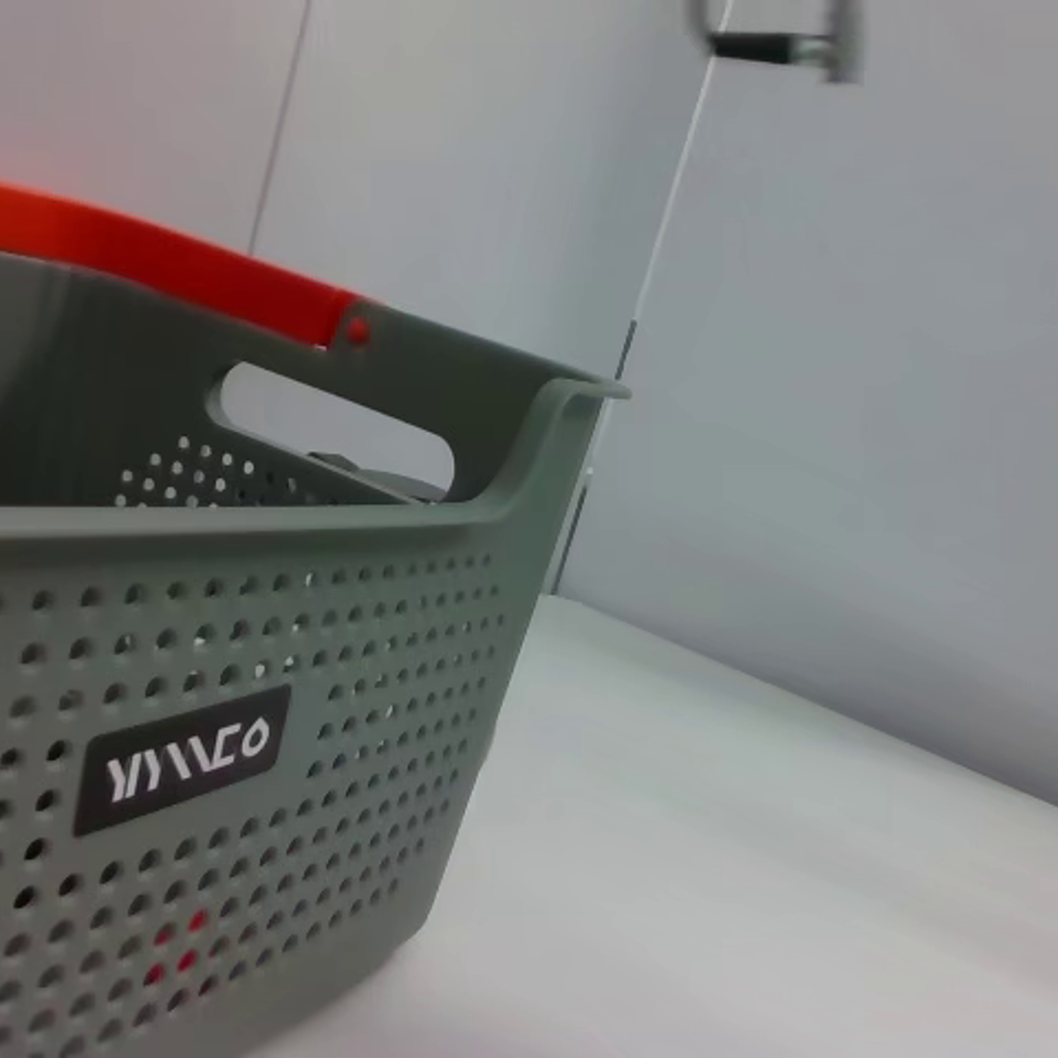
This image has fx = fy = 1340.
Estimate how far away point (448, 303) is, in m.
0.765
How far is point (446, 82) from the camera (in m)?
0.702
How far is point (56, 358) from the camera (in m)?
0.517
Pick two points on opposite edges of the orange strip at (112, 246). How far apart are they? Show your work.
True size ≈ 2.3 cm
Edge pixels: (105, 272), (121, 214)
Size in the image = √((121 - 105)² + (272 - 214)²) = 60 px
